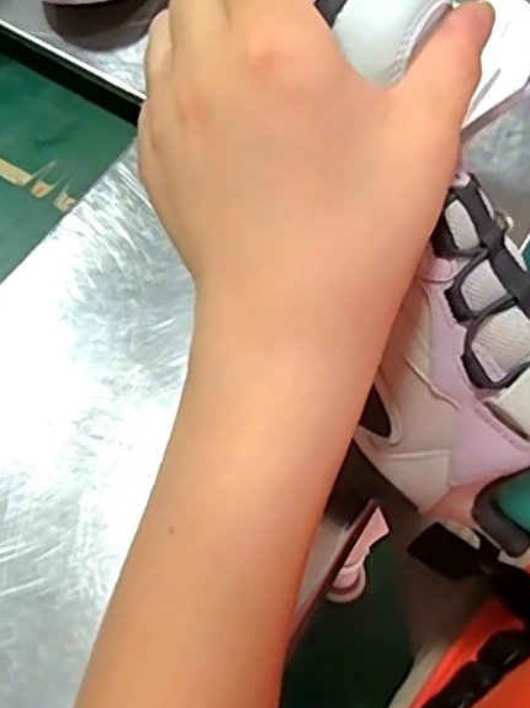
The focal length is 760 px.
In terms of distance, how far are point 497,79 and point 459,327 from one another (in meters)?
0.267

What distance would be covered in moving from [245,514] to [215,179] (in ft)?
0.293

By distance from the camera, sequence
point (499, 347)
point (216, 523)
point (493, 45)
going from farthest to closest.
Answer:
point (493, 45), point (499, 347), point (216, 523)

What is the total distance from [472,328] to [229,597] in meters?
0.115

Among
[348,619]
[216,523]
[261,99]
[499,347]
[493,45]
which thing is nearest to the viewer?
[261,99]

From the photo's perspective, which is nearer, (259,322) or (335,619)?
(259,322)

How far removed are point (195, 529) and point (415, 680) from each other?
14.47 inches

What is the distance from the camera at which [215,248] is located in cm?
20.7

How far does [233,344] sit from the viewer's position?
208mm

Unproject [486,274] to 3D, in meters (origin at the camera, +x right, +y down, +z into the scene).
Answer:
(0.074, -0.027, 0.251)

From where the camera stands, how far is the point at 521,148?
1.490 ft

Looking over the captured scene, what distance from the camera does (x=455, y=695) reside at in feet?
1.443

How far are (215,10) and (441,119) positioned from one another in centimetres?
6.9

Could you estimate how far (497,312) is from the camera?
253 mm

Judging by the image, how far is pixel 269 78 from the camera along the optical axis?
0.601 ft

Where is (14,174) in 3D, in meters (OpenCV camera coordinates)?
(-0.167, -0.120, 0.500)

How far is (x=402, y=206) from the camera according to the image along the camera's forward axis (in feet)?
0.649

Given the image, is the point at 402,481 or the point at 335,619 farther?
the point at 335,619

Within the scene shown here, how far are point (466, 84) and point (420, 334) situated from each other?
84 mm

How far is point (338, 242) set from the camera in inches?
7.58

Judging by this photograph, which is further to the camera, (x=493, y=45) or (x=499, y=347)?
(x=493, y=45)

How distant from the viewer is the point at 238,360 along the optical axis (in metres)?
0.206

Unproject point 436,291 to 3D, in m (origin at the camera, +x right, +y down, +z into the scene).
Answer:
(0.056, -0.021, 0.248)
